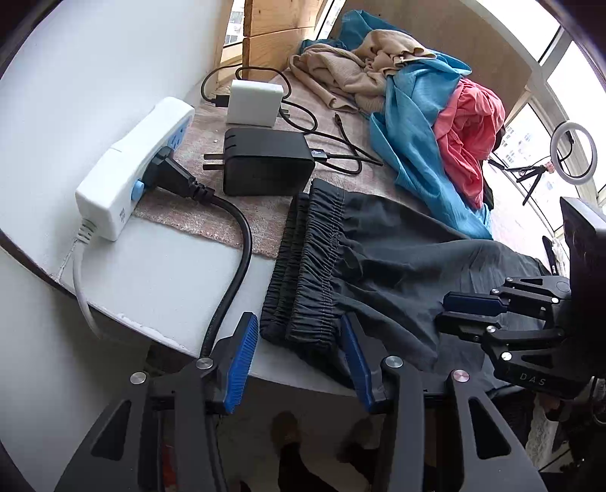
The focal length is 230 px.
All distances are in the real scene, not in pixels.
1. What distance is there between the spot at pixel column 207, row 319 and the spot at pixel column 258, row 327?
around 3.3 centimeters
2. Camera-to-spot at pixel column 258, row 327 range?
around 13.8 centimeters
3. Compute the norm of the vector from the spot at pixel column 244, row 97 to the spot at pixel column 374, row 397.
around 26.0 centimeters
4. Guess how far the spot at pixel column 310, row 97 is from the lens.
around 30.3 centimeters
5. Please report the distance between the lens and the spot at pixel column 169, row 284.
around 13.6 centimeters
